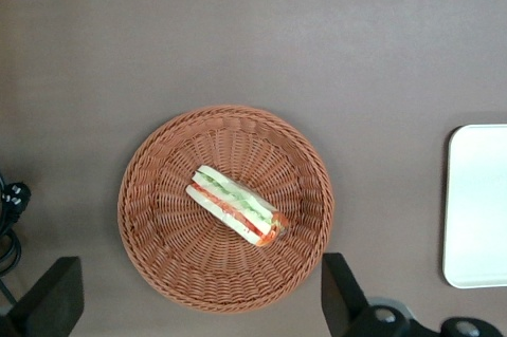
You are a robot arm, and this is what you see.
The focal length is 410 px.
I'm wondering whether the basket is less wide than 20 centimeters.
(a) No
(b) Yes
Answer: (a) No
